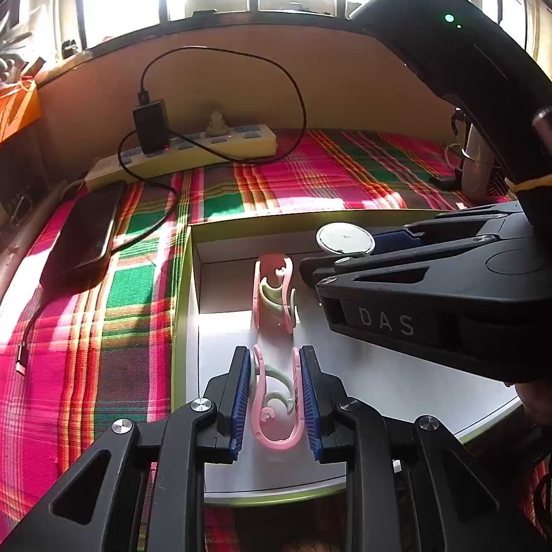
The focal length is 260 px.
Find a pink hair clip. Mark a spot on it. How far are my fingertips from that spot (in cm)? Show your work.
Where the fingertips would meet: at (272, 356), depth ≈ 13.1 cm
Pink hair clip: at (274, 268), depth ≈ 15.1 cm
Forward = object depth − fingertip depth = 15.1 − 13.1 = 2.0 cm
Right of the fingertips ≈ 0.1 cm
Down from the fingertips ≈ -4.6 cm
Total distance = √(forward² + right² + down²) = √(2.0² + 0.1² + (-4.6)²) = 5.0 cm
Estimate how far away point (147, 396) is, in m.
0.12
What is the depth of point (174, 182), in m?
0.27
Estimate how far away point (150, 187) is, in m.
0.27
